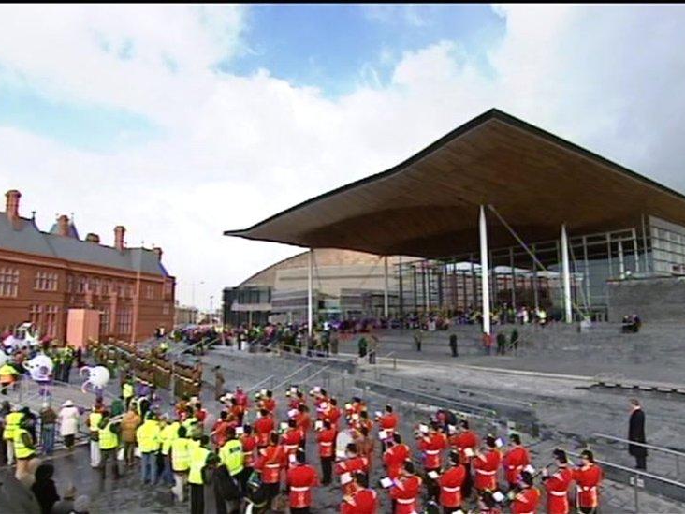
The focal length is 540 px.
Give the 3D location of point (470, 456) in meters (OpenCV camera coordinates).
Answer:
(2.19, 3.42, 9.30)

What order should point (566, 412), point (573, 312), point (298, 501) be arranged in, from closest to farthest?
point (298, 501) → point (566, 412) → point (573, 312)

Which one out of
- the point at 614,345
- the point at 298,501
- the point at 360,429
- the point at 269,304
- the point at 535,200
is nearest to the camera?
the point at 298,501

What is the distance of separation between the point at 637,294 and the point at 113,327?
4986 cm

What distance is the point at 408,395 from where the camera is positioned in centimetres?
1568

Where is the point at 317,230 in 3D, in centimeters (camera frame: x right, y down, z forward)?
(-177, -189, 3896)

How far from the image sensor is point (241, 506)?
889 centimetres

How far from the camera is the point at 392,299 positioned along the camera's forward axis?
5899cm

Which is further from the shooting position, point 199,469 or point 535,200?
point 535,200

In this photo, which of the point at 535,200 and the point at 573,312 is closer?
the point at 535,200

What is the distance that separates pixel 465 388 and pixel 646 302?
1661cm

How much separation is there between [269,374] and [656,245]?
87.4 feet

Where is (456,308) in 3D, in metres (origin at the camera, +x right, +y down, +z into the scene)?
(10.04, 4.54, 47.78)

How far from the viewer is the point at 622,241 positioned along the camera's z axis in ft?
120

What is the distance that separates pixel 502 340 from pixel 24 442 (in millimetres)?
21417

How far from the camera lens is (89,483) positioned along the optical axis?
11031 millimetres

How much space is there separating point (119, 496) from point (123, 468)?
2.01 meters

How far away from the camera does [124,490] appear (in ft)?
34.7

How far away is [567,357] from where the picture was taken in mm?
24126

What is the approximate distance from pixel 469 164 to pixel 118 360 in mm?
19128

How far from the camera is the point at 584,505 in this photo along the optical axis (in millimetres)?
7887

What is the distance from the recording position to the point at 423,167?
24809mm

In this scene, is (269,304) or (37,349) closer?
(37,349)
